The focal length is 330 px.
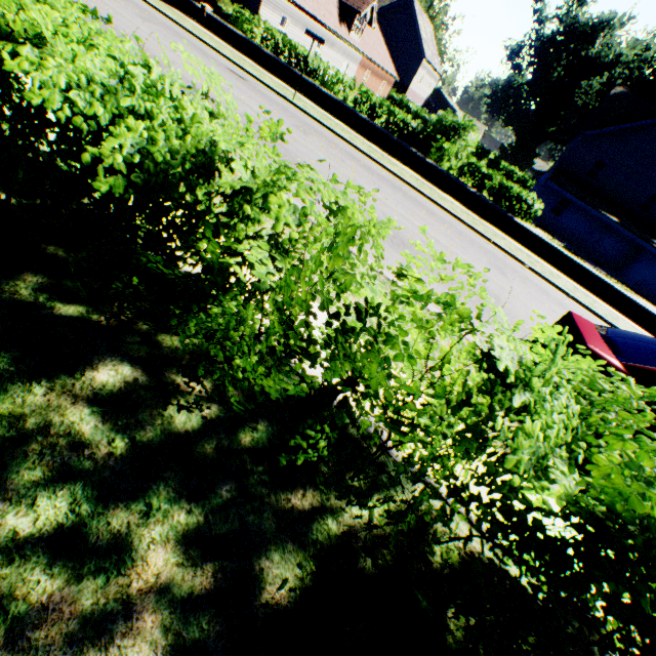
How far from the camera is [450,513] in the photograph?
84.2 inches

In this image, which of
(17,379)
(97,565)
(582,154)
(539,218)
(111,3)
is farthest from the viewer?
(539,218)

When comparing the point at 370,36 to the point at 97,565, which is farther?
the point at 370,36

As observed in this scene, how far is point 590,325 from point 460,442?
5.20 m

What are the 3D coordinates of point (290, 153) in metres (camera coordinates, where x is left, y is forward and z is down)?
(1.00, 8.77, -4.67)

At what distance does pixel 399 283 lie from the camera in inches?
226

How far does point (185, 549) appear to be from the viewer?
192cm

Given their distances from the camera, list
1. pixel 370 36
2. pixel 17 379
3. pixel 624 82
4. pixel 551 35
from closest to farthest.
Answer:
pixel 17 379 < pixel 370 36 < pixel 624 82 < pixel 551 35

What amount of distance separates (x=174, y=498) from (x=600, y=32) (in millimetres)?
82880

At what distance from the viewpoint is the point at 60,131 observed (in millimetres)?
2080

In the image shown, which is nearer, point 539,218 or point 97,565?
point 97,565

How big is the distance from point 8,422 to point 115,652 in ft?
4.55

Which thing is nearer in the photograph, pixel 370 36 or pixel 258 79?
pixel 258 79

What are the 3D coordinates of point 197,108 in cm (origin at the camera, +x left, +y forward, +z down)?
(82, 205, -138)

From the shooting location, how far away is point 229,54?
1531cm

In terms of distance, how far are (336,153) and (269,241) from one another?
1039 centimetres

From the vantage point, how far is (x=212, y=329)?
3.11m

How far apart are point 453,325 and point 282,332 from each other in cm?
121

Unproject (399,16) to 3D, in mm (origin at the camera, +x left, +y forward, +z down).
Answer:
(-9108, 41938, -39775)

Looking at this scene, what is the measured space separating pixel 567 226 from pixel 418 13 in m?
34.6

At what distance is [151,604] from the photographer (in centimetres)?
170

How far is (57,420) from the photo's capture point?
208 cm

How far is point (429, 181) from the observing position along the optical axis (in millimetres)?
15859
